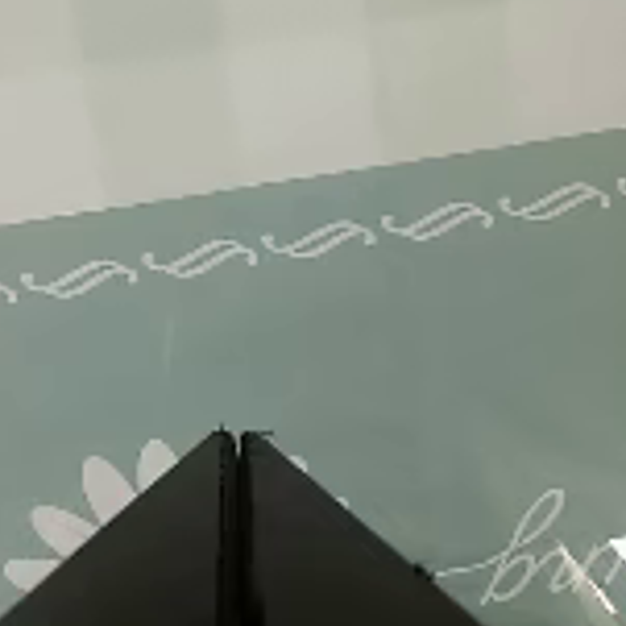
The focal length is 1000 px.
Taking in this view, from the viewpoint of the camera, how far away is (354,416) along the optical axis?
0.995 feet

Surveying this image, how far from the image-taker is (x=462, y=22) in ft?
0.91

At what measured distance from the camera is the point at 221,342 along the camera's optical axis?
0.959 ft

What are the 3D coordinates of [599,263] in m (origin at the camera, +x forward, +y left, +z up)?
(0.302, -0.085, 0.015)

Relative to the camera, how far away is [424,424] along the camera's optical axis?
30.7 cm

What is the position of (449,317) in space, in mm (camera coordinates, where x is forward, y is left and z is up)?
(300, -41, -1)

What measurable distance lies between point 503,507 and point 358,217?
0.10m

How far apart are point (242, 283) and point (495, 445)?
94 millimetres

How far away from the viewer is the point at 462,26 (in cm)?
27.8

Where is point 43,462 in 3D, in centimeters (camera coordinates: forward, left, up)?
(29.4, 8.1, -4.5)

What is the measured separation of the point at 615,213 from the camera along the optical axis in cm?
29.8

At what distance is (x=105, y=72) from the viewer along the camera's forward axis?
0.27m

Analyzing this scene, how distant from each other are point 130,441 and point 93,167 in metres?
0.08

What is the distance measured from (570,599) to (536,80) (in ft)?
0.55

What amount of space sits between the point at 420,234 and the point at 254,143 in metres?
0.06

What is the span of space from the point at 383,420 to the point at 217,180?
8.9 centimetres

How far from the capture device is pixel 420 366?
0.30m

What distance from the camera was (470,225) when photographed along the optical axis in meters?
0.29
